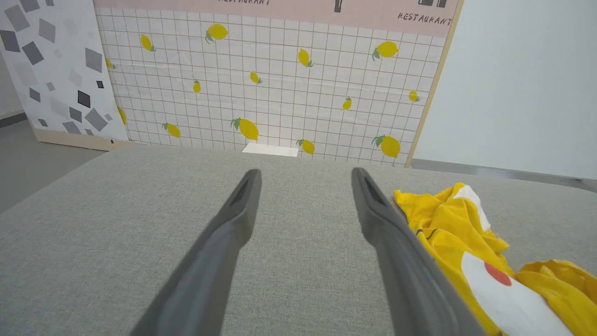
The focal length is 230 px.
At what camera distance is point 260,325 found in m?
0.177

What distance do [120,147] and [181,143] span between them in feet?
1.040

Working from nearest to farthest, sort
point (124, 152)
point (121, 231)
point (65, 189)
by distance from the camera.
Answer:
1. point (121, 231)
2. point (65, 189)
3. point (124, 152)

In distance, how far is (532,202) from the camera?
0.367 meters

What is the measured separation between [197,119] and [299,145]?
17.26 inches

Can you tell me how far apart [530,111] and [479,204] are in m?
1.114

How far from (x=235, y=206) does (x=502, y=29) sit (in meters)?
1.244

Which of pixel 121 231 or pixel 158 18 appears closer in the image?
pixel 121 231

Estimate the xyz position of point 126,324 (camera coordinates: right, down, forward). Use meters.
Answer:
(-0.134, 0.129, 0.169)

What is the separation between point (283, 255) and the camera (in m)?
0.232

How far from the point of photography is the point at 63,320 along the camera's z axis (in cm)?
16.5

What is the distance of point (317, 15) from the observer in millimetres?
737

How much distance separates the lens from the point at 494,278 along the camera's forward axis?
161 mm

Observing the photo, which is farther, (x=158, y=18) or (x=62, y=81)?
(x=62, y=81)

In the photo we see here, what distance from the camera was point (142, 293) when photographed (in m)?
0.190

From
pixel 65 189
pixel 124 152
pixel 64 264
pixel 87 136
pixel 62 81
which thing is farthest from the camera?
pixel 87 136

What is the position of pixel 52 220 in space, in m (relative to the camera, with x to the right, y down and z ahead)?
(-0.293, 0.072, 0.257)

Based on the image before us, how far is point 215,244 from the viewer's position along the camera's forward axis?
0.069 metres

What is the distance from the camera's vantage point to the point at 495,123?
102.4 centimetres

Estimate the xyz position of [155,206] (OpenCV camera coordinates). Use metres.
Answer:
(-0.181, 0.059, 0.284)

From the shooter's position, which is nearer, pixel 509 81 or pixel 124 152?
pixel 124 152

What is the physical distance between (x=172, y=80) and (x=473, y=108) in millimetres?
1286

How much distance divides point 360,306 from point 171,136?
3.395 ft
